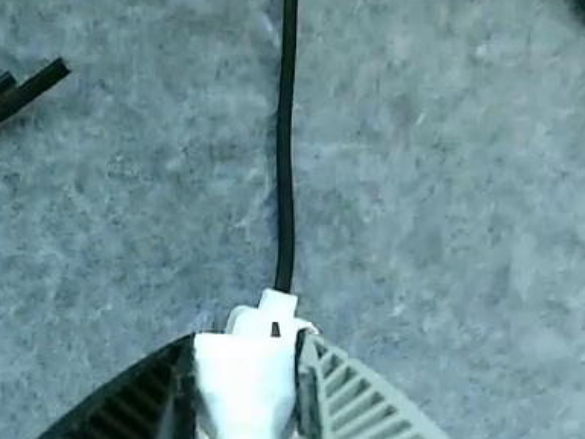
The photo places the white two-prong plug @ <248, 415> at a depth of 12.3 cm.
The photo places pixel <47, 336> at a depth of 21.9 cm.
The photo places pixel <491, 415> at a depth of 24.8 cm.
